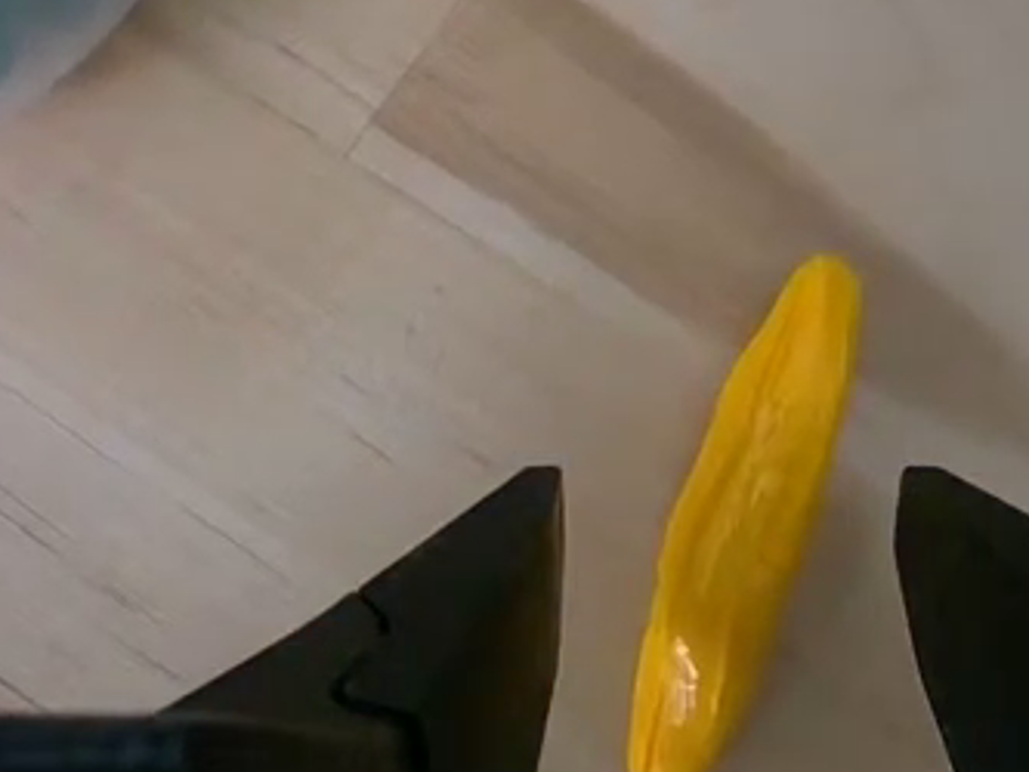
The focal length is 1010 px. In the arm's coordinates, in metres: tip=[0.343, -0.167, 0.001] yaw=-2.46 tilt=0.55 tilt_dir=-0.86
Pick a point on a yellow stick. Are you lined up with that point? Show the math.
Yellow stick: pixel (743, 532)
Spot straight below the gripper: (748, 521)
Offset right in the picture ≈ -0.001 m
Offset up in the picture ≈ -0.001 m
Picture right, in the arm's axes = (cos(yaw), sin(yaw)) = (cos(-2.46), sin(-2.46)) = (-0.777, -0.630)
Picture up, in the arm's axes = (-sin(yaw), cos(yaw)) = (0.630, -0.777)
Move = offset right × picture right + offset up × picture up = -0.001 × (-0.777, -0.630) + (-0.001) × (0.630, -0.777) = (0.000, 0.001) m
New position = tip + move = (0.343, -0.167) + (0.000, 0.001) = (0.343, -0.166) m
Length of the move = √(0.000² + 0.001²) = 0.001 m
Lined up (within 0.02 m)? 0.001 < 0.02, so yes
